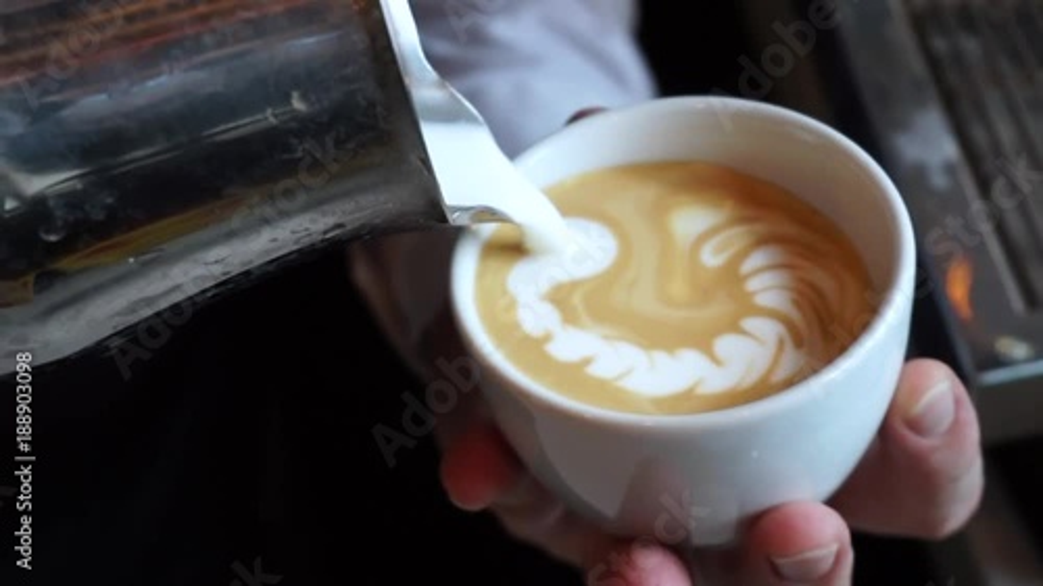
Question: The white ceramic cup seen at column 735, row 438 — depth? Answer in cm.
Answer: 42.8 centimetres

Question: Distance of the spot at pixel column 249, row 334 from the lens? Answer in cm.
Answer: 62.0 centimetres

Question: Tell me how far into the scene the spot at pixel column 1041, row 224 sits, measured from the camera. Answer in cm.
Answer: 59.1 centimetres

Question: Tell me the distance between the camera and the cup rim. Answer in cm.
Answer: 42.5 centimetres

